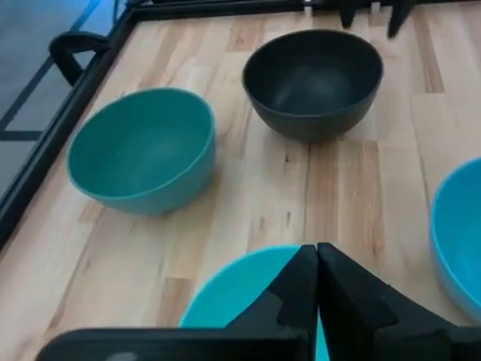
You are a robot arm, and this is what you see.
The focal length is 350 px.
If the image is split into two equal columns numbered 0 and 1 from the left, which holds the teal bowl at (142, 150), column 0 or column 1?
Column 0.
Is the teal bowl at (142, 150) most distant from the right or left edge of the photo?
Right.
